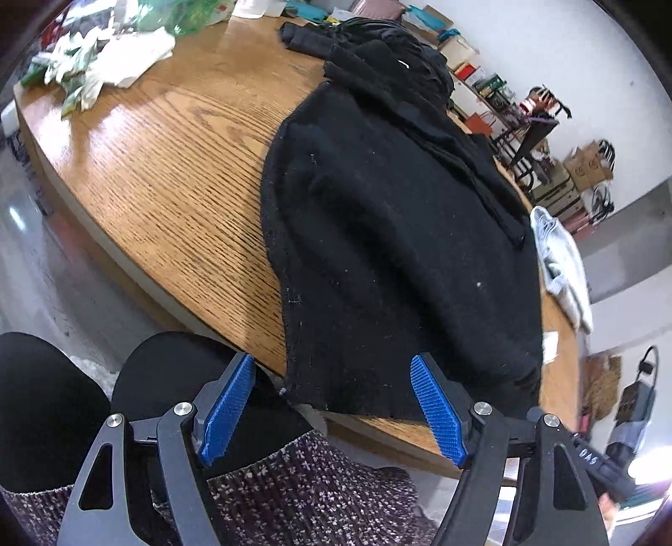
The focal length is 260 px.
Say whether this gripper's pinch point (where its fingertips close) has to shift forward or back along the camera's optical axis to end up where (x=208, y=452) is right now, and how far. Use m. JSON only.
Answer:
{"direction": "back", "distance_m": 0.073}

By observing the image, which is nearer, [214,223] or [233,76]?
[214,223]

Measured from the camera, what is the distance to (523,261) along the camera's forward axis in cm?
30.4

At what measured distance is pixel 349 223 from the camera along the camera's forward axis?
18.0 centimetres

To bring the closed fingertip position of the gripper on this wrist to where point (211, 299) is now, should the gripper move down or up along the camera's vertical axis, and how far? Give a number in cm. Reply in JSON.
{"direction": "up", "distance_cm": 2.8}

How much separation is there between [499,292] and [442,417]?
24.1 centimetres

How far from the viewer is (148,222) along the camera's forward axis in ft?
0.41

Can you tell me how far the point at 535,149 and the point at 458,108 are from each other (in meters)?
0.86

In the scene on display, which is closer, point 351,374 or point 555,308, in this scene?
point 351,374

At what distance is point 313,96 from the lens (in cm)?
22.2

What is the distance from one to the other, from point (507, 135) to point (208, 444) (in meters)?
2.54

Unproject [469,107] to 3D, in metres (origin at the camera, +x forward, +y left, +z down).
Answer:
(1.663, -1.226, -1.610)

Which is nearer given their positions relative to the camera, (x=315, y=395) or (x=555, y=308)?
(x=315, y=395)

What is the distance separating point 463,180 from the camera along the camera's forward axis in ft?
1.00

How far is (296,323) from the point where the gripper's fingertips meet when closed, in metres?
0.03

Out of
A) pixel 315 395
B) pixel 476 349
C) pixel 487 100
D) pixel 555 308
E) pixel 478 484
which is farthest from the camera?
pixel 487 100

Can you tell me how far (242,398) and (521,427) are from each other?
4.10 inches

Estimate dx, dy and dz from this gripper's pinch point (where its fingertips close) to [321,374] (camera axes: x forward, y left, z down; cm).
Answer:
(0.9, 0.6, 1.3)

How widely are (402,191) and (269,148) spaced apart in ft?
0.42

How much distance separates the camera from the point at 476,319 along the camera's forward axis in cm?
20.9

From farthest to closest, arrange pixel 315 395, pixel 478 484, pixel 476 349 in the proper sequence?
pixel 476 349
pixel 315 395
pixel 478 484

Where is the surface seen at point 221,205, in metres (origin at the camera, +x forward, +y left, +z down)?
(0.153, 0.072, -0.054)

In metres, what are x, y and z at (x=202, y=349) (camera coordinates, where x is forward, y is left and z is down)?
(0.132, 0.074, 0.035)

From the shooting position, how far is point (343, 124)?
0.761 feet

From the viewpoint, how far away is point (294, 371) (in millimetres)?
129

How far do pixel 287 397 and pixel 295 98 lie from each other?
288mm

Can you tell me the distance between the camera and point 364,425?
0.499ft
